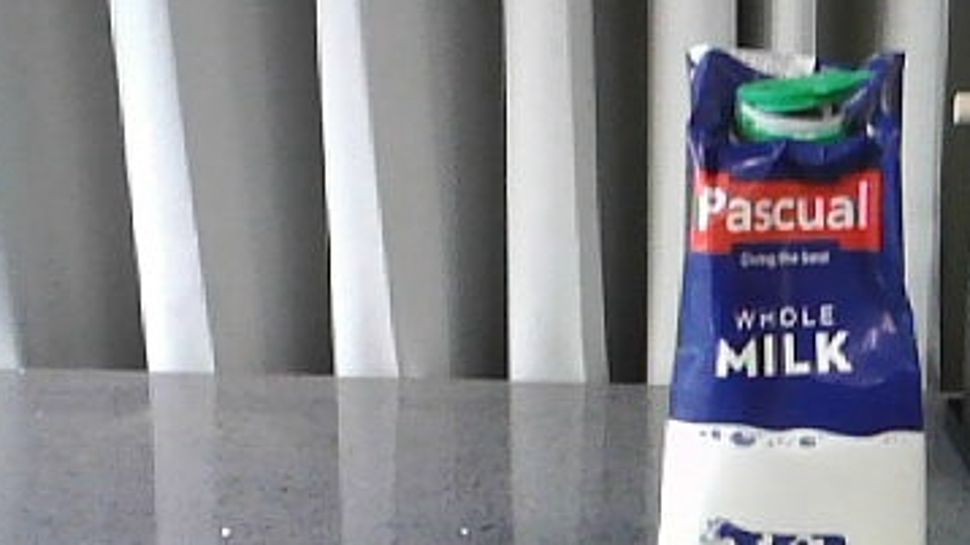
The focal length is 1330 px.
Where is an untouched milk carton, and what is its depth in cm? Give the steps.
Position in the image: (795, 432)
Edge pixels: (669, 421), (918, 428)
Apparent size = √((918 − 669)² + (428 − 421)²) = 249 px
Physical size ≈ 6.5 cm
Depth = focal length × physical size ÷ apparent size = 1330 × 6.5 ÷ 249 = 34.7 cm
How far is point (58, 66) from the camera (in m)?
0.806
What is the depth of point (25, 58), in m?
0.794
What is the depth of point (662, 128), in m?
0.781
